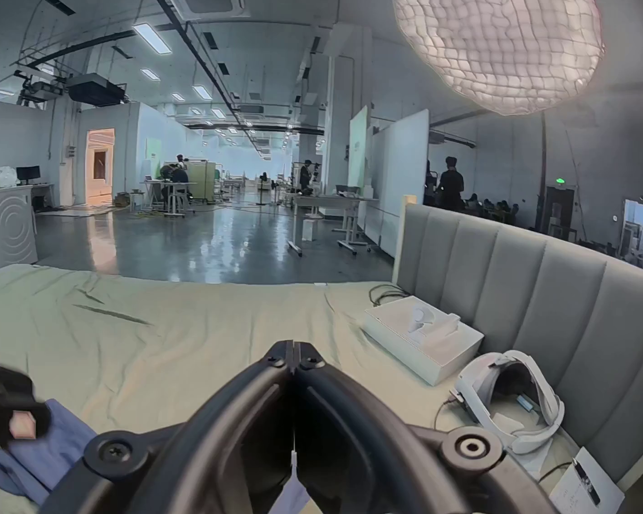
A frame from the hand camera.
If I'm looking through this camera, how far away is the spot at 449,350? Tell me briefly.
Around 0.56 m.
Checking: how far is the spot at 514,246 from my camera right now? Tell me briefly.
Looks like 0.53 m.
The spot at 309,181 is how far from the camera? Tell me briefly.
Depth: 6.87 m.
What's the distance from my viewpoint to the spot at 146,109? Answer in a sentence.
Its depth is about 5.29 m.
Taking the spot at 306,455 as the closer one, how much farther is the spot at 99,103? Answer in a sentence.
I'd say 4.35 m.
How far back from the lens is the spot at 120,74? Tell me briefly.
Around 4.31 m.
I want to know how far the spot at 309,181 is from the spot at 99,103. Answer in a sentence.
The distance is about 6.60 m.
